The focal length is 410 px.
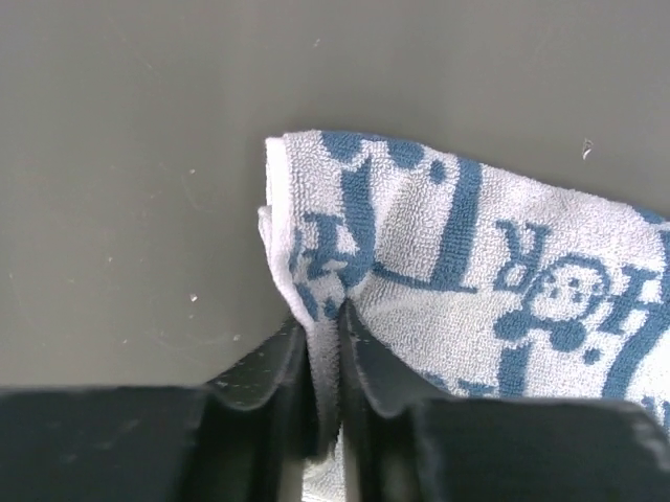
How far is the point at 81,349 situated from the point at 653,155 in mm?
226

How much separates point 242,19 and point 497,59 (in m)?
0.090

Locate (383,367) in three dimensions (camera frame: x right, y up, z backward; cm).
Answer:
(1.0, -2.4, -8.7)

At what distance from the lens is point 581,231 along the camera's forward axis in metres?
0.143

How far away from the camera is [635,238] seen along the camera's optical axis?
0.145m

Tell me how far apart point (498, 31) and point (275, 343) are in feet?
0.430

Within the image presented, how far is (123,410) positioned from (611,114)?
0.593ft

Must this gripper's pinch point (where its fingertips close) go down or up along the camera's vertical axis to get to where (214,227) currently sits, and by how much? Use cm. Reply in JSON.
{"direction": "up", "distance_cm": 3.0}

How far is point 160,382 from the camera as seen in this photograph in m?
0.152

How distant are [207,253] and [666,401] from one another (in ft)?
0.588

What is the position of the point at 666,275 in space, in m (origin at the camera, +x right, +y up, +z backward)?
(0.118, -0.008, -0.145)

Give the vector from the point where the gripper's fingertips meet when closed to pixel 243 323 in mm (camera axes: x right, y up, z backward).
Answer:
(-30, -5, -2)

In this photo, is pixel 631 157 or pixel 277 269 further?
pixel 631 157

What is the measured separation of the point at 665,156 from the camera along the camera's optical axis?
155 mm

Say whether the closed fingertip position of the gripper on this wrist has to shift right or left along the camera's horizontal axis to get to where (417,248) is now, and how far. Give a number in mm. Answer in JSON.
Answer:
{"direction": "right", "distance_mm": 31}

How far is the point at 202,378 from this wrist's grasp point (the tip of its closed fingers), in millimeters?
53

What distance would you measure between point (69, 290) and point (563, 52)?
196 mm

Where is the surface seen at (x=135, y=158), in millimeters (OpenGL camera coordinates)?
(-68, 33, -140)

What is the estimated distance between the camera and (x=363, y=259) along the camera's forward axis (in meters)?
0.134

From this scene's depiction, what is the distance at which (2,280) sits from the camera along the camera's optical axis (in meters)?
0.142

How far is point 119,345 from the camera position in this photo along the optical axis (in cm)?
14.8

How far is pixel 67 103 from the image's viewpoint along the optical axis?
13.5cm

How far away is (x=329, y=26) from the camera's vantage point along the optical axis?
5.46 inches
